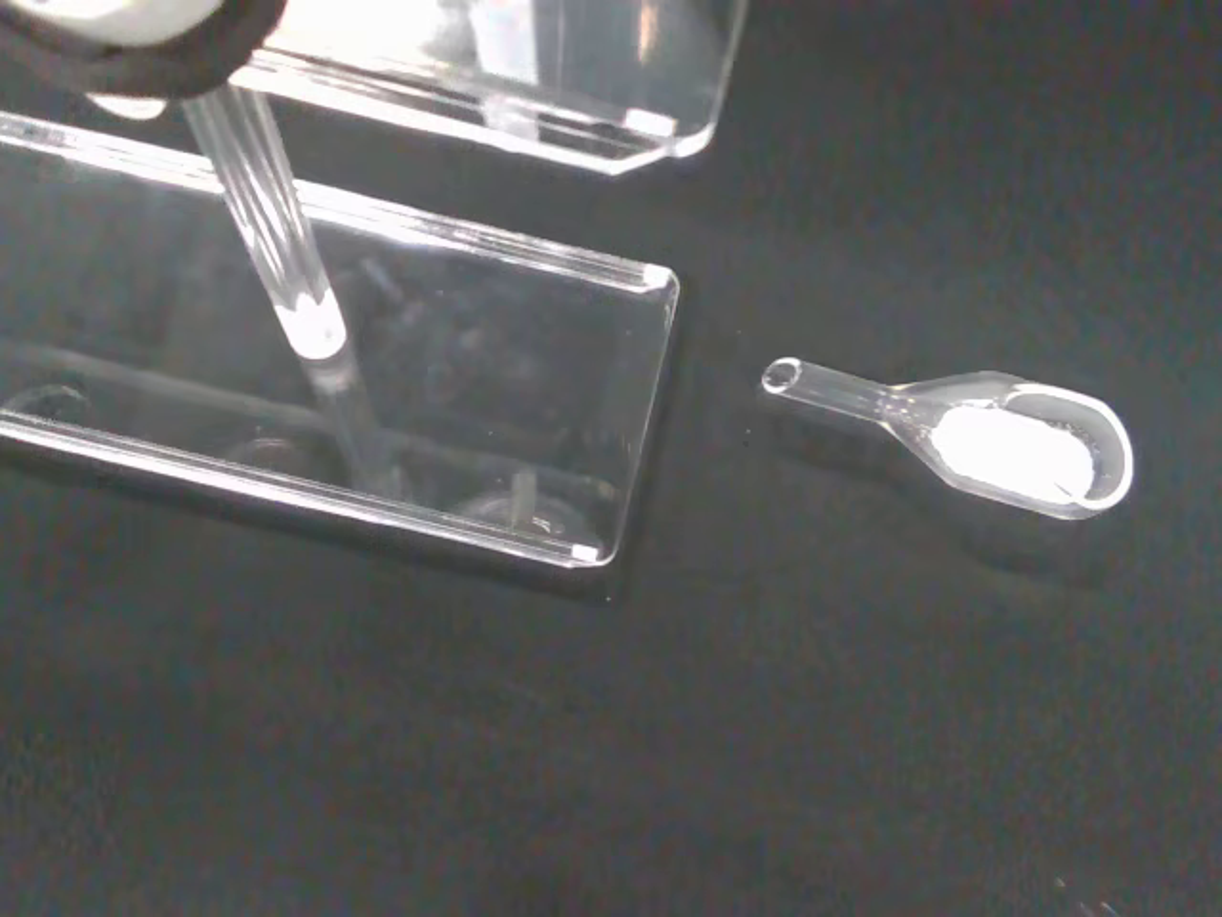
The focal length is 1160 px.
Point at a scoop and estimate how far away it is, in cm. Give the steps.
Location: (1012, 440)
Edges: (768, 370), (1132, 474)
Span in pixels = √((1132 - 768)² + (474 - 370)²) = 379 px
Actual span ≈ 10.6 cm
Depth = focal length · actual span / span in pixels = 1160 · 10.6 / 379 = 32.4 cm
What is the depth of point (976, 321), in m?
0.36
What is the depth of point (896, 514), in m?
0.34
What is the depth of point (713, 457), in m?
0.34
